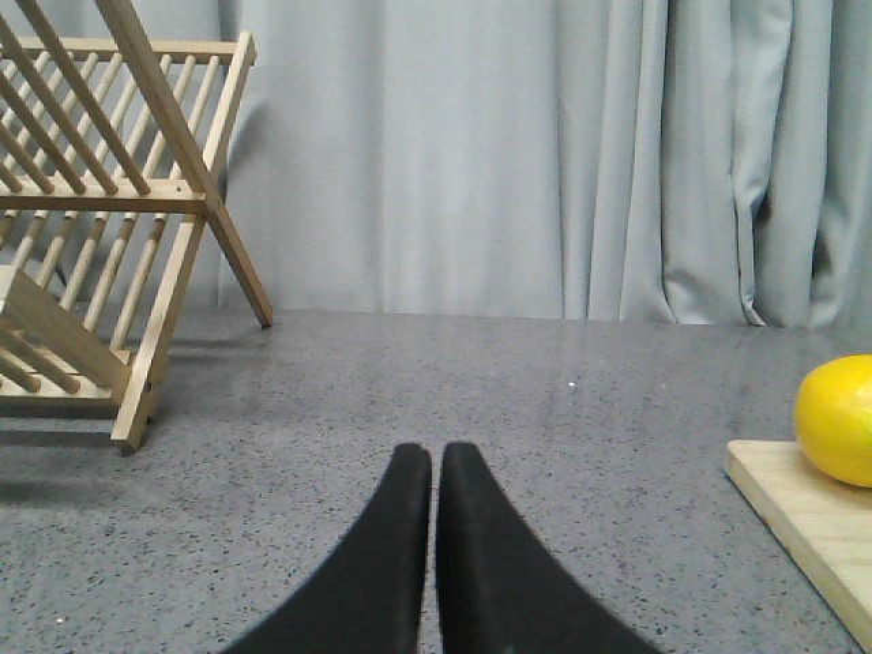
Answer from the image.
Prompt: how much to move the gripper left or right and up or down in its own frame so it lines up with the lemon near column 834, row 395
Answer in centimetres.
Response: Shift 19.1 centimetres to the right and 8.3 centimetres down.

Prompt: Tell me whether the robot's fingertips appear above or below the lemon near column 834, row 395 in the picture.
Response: The robot's fingertips appear below the lemon near column 834, row 395 in the picture.

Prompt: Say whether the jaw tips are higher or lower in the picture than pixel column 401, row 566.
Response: In the picture, the jaw tips appear higher than pixel column 401, row 566.

